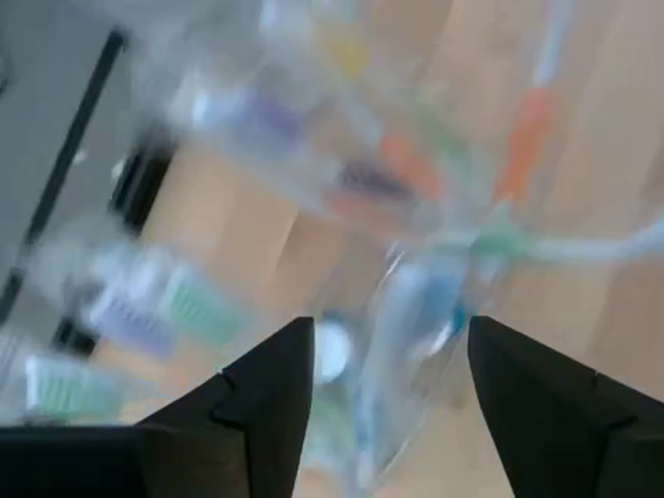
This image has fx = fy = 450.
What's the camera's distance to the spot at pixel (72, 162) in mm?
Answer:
1511 mm
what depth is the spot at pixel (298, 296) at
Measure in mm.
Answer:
288 mm
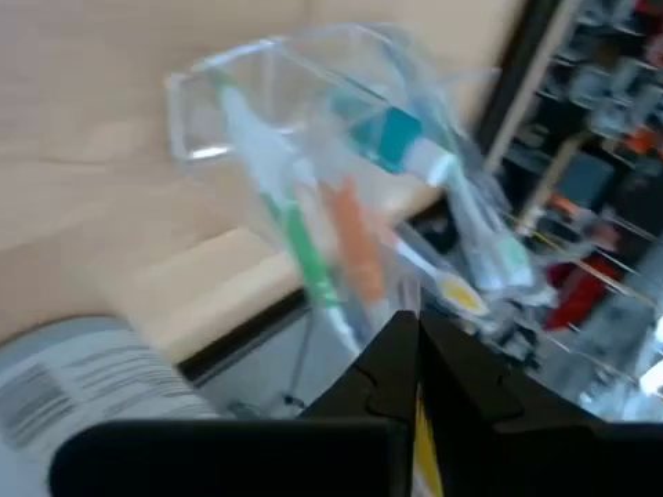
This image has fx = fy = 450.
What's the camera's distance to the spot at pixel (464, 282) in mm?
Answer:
239 mm
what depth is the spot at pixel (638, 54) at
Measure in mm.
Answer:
1637 mm
